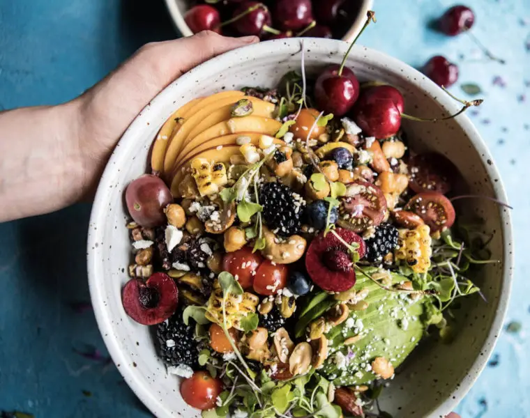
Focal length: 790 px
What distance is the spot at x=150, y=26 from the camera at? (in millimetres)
462

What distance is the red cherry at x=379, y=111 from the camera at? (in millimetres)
384

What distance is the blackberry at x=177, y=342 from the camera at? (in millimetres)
376

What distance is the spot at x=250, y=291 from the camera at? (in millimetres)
371

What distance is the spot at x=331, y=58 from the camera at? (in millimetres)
381

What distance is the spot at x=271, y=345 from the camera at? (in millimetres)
369

